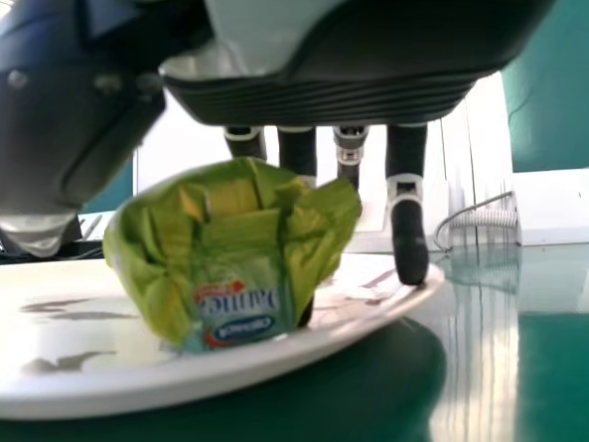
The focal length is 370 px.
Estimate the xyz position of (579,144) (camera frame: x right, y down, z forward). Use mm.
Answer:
(396, -109, 423)

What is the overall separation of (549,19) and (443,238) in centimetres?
38.7

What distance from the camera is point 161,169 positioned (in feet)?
2.586

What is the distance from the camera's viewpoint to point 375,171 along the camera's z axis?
56.3 cm

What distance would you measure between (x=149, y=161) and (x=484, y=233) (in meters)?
0.694

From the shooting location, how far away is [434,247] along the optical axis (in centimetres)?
43.2

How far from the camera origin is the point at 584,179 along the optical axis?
0.392 metres

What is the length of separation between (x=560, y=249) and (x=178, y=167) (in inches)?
27.24

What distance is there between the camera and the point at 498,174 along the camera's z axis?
485 millimetres

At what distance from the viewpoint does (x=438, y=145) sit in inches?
20.82

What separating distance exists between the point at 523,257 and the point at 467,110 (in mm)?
286

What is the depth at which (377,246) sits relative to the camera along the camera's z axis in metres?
0.469

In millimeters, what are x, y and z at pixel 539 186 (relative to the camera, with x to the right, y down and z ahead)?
(319, -46, 424)

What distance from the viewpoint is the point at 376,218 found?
487 millimetres

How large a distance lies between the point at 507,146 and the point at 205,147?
0.543m

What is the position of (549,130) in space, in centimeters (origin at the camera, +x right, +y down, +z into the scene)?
(36.0, -13.0, 44.6)

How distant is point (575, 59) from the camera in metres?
0.420

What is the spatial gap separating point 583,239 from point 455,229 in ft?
0.549
